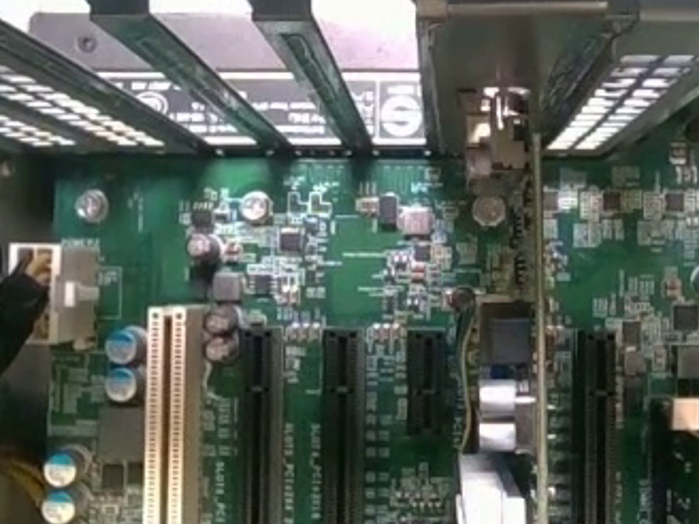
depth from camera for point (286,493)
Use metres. 0.212
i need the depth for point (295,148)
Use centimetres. 21.0
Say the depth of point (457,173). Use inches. 8.3
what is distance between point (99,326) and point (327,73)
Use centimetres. 11.3
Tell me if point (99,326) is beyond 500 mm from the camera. No
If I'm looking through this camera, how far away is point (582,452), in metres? 0.204
